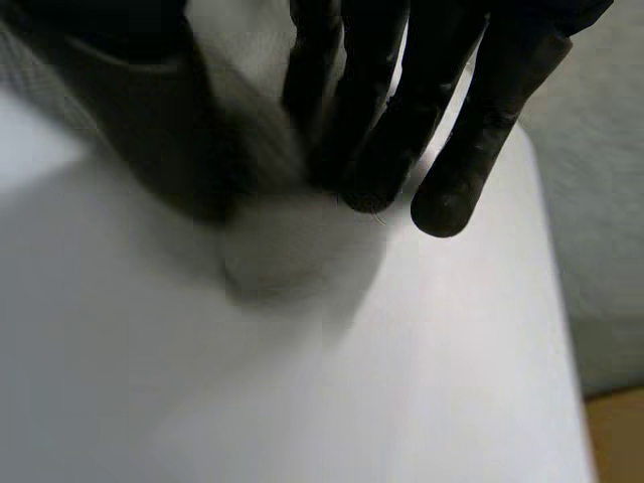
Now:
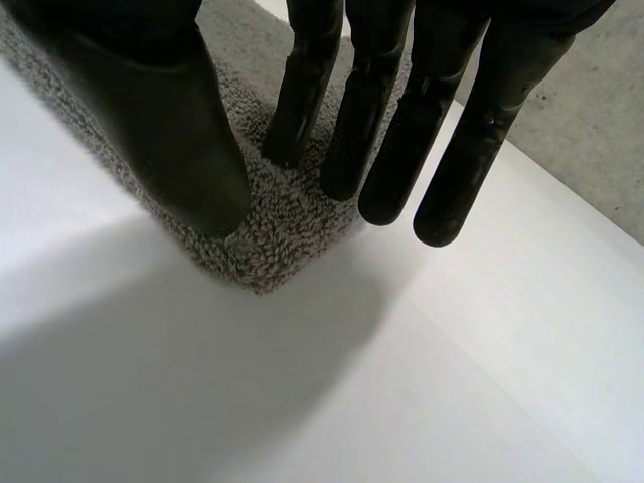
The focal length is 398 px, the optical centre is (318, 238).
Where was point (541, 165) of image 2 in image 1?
out of view
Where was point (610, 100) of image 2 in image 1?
out of view
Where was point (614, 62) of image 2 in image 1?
out of view
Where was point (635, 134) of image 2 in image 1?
out of view
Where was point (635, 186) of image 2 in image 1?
out of view
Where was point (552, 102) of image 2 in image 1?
out of view
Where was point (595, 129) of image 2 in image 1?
out of view
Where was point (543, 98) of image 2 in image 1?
out of view
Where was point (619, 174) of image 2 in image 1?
out of view
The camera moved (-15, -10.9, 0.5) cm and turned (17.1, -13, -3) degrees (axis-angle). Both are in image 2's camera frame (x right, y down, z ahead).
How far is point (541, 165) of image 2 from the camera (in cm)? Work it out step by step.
Same point in image 1: out of view, so can't triangulate
Estimated depth ≈ 61.3 cm
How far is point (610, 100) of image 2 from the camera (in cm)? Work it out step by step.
Same point in image 1: out of view, so can't triangulate
Estimated depth ≈ 54.6 cm
